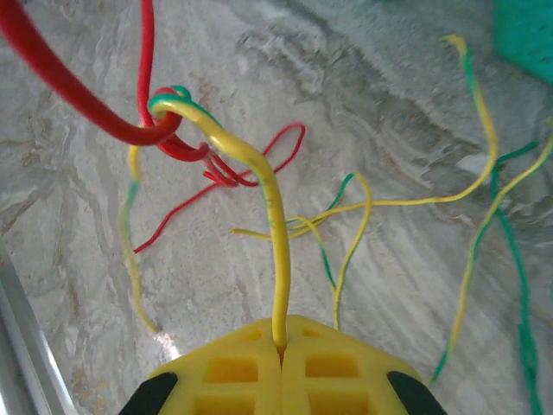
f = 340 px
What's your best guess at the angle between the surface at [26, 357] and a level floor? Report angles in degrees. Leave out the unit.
3
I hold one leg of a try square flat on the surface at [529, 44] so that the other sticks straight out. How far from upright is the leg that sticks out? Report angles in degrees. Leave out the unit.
74
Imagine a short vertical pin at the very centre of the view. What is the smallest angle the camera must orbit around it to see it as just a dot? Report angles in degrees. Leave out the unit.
26
